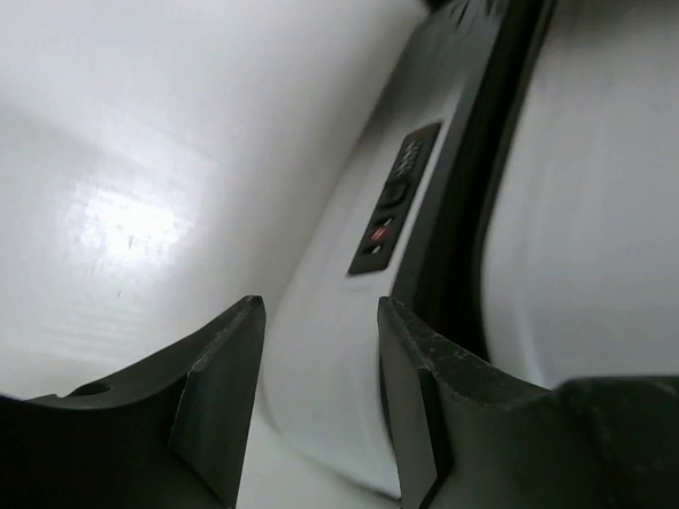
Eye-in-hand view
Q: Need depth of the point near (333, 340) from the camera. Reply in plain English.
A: Approximately 0.195m.
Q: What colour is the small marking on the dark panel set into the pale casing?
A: Red
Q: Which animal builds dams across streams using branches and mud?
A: The beaver
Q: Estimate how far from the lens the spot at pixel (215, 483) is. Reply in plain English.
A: The depth is 0.091m.
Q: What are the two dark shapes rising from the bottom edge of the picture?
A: Gripper fingers
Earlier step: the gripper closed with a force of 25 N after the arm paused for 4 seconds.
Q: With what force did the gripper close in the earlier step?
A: 25 N
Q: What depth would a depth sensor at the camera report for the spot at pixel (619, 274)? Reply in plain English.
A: It's roughly 0.139m from the lens.
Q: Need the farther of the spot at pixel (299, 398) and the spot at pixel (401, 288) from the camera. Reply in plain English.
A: The more distant is the spot at pixel (299, 398).
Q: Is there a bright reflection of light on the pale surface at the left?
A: Yes, a bright glare shows there.
